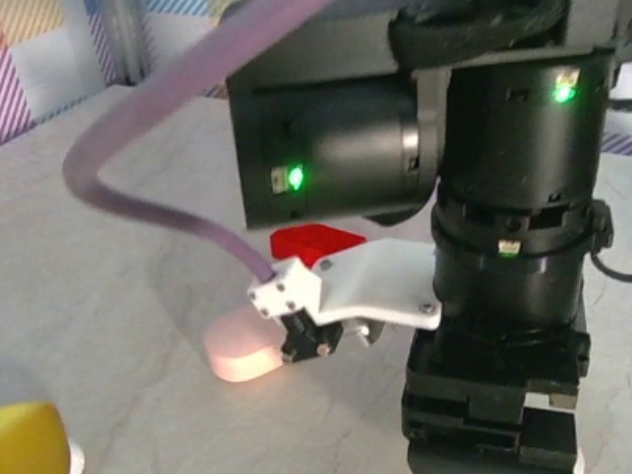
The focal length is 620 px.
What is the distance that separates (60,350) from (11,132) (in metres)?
0.389

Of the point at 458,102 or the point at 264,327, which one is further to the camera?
the point at 264,327

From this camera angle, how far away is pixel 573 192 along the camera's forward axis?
190 millimetres

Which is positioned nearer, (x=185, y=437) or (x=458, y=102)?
(x=458, y=102)

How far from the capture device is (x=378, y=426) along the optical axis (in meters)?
0.341

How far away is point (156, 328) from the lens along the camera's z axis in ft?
1.366

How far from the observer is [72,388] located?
1.241ft

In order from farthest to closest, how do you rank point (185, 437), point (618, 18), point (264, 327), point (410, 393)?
point (264, 327) > point (185, 437) > point (410, 393) > point (618, 18)

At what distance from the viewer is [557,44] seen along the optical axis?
15.3cm

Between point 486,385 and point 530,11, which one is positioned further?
point 486,385

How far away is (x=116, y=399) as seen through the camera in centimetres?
36.9

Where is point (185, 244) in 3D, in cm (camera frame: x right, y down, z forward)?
(-10.1, 0.5, 49.4)

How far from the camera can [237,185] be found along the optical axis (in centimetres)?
56.7

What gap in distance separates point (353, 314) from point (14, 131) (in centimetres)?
59.0

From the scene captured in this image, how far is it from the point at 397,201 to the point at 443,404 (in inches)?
3.30

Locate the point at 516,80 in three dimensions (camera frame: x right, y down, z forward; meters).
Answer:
(0.058, -0.045, 0.171)

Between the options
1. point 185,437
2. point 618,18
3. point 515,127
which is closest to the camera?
point 618,18

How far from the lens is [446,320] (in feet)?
0.769

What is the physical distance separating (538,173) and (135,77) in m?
0.750

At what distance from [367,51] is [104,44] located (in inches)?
28.80

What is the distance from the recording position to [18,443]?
8.6 centimetres

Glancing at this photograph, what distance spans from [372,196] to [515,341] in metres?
0.085

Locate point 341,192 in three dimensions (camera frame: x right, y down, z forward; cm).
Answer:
(0.7, -1.3, 17.7)
